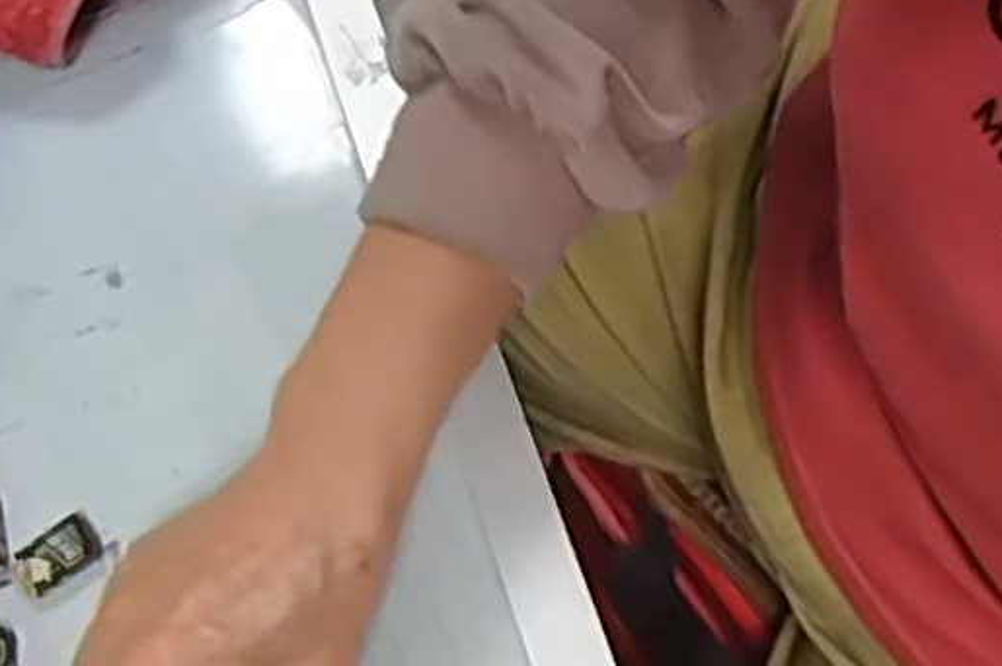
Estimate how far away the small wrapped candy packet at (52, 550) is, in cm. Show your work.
Opposite edges: (17, 585), (97, 530)
Real size: about 3.2 cm
Size in pixels = sqrt((97 - 17)^2 + (585 - 530)^2) = 97 px
Focal length: about 1250 px
Distance = focal length * real size / size in pixels = 1250 * 3.2 / 97 = 41.2 cm
